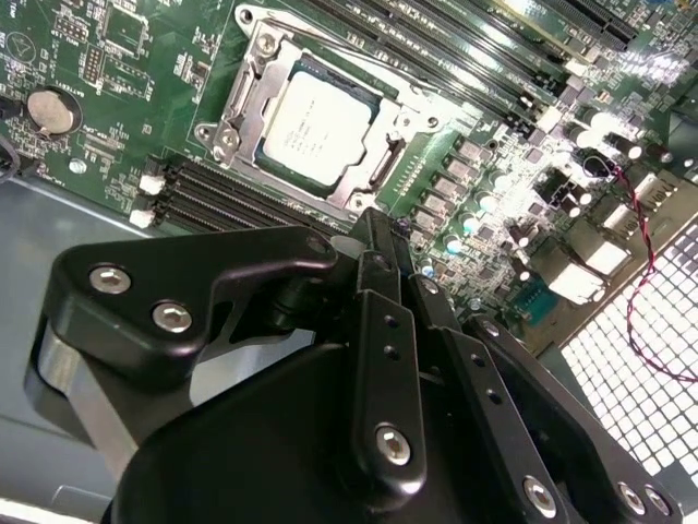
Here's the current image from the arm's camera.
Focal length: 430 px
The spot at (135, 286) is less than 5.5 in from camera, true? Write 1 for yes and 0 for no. 1
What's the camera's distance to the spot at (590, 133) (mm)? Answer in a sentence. From the viewpoint of this photo, the spot at (590, 133) is 197 mm away.
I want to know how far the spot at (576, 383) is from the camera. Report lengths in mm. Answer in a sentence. From the viewpoint of this photo, the spot at (576, 383) is 211 mm away.
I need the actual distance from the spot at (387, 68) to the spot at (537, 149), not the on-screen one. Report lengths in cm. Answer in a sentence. The distance from the spot at (387, 68) to the spot at (537, 149) is 8 cm.
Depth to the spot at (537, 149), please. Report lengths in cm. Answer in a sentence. The spot at (537, 149) sits 21 cm from the camera.
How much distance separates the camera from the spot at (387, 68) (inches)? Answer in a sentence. The spot at (387, 68) has a depth from the camera of 7 in.
